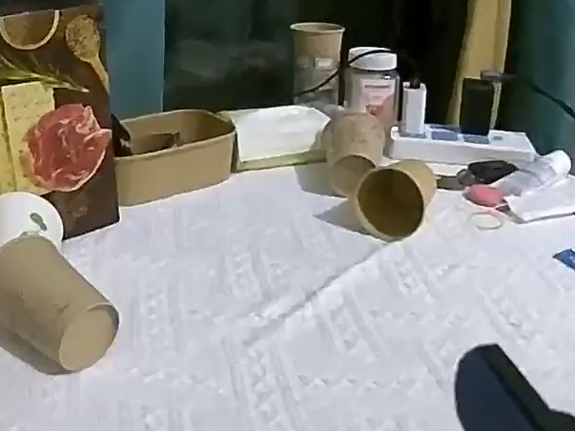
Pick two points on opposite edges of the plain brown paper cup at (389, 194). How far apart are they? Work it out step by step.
True size ≈ 7.1 cm
Edge pixels: (358, 181), (426, 211)
Apparent size = √((426 - 358)² + (211 - 181)²) = 74 px
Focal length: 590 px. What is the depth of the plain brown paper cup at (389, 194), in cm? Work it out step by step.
Depth = focal length × true size / apparent size = 590 × 7.1 / 74 = 56.6 cm
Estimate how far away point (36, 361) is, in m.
0.38
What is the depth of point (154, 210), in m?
0.60
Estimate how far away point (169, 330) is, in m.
0.42
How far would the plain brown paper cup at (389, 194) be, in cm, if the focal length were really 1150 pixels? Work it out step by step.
Depth = focal length × true size / apparent size = 1150 × 7.1 / 74 = 110.3 cm
